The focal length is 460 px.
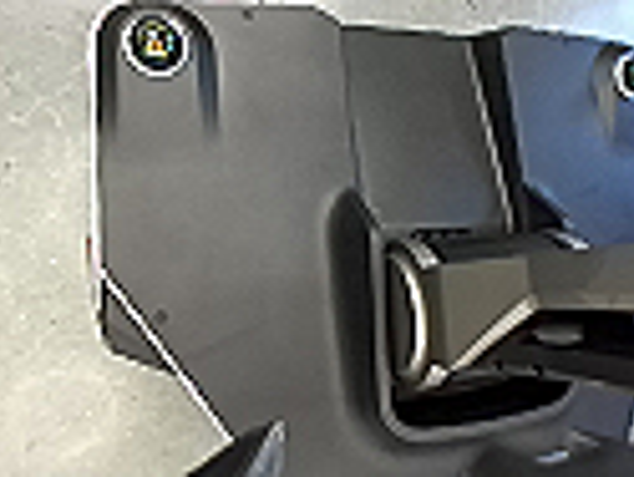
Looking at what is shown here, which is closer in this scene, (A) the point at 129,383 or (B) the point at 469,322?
(B) the point at 469,322

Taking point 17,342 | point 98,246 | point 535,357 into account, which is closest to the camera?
point 535,357

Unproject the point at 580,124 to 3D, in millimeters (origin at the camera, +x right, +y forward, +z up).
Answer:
(312, 525, 135)

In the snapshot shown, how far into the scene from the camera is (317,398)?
38.8cm

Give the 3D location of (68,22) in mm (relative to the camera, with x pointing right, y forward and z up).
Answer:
(-352, 676, 307)

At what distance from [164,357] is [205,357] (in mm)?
31

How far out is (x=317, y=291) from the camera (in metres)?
0.403

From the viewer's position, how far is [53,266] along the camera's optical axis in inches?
26.48

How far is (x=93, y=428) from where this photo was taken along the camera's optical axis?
2.239 feet

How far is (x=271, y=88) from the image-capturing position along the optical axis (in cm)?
43.1

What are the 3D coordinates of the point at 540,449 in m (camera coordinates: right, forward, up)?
(0.225, 0.451, -0.213)

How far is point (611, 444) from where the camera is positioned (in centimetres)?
47.1

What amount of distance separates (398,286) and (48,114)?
22.67 inches

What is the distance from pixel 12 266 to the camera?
2.174 feet

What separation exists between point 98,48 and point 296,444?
1.208 ft

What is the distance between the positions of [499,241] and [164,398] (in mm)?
539

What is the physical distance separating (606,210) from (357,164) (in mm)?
302

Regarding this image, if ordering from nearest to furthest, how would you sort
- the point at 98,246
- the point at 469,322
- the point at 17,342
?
1. the point at 469,322
2. the point at 98,246
3. the point at 17,342

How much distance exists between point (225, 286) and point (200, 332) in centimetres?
4.2

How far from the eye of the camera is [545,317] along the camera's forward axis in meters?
0.279

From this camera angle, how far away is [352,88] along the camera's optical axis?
49.7 cm

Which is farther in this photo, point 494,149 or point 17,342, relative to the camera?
point 17,342

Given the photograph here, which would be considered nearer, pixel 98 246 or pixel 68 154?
pixel 98 246
